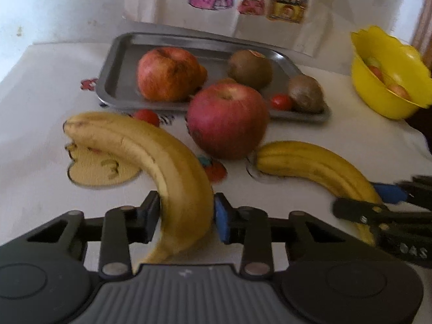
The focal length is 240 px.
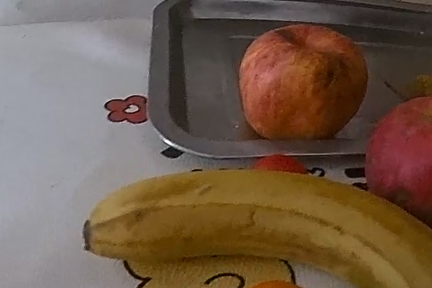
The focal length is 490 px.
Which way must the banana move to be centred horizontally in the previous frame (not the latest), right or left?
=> right
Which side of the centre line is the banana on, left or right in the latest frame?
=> right
